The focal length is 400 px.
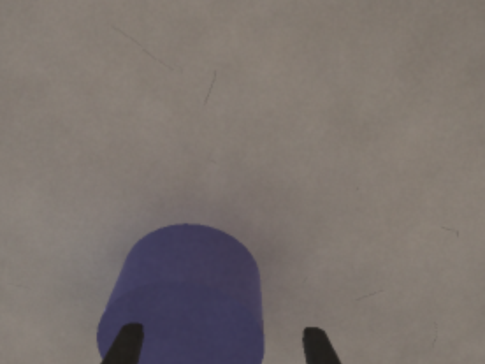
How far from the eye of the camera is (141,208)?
13.3 centimetres

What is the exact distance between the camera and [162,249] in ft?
0.409

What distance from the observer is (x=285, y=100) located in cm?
11.6

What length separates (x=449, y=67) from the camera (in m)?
0.112

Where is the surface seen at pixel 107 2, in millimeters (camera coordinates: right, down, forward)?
(-37, -49, 104)

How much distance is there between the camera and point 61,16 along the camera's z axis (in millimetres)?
105

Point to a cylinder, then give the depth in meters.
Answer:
[189,313], 0.116 meters

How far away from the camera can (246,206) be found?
13.3cm

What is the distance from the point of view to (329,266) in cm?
14.4

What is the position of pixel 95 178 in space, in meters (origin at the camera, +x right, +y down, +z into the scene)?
(-0.048, -0.001, 0.128)

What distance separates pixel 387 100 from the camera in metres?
0.117
